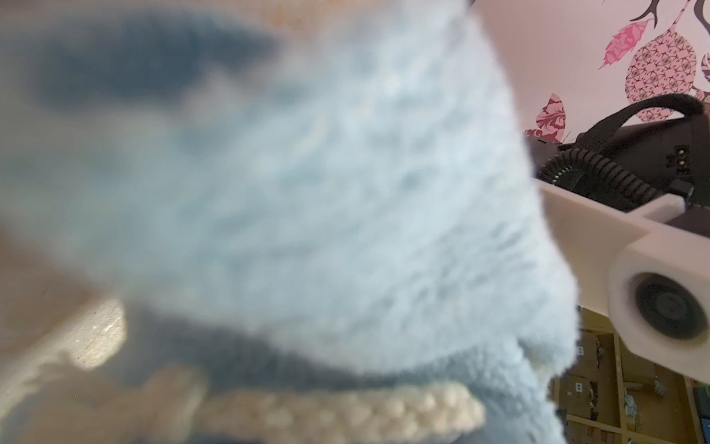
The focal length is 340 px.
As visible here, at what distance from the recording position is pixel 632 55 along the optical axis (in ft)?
1.63

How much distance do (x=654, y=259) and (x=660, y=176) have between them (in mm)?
88

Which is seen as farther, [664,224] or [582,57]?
[582,57]

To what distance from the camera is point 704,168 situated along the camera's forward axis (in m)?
0.14

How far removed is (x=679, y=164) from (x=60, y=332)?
0.30 meters

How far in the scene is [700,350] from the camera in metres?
0.09

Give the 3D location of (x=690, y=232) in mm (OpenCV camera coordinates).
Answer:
(100, 3, 94)

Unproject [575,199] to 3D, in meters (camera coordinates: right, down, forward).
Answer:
(0.086, -0.008, 0.125)

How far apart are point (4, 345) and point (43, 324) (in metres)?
0.01

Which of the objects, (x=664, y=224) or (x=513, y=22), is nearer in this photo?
(x=664, y=224)

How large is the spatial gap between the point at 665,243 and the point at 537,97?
616mm

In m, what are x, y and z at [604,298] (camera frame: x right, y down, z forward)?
(0.092, 0.026, 0.120)

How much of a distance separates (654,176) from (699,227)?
0.240ft

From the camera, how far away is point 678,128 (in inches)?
5.80

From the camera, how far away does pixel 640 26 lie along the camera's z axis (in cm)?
47.2

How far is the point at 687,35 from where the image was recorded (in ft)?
1.48

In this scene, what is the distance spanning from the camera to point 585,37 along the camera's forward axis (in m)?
0.51

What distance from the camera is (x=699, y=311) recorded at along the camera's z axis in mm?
88

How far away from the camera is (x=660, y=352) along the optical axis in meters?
0.10

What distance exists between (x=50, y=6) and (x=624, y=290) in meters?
0.26
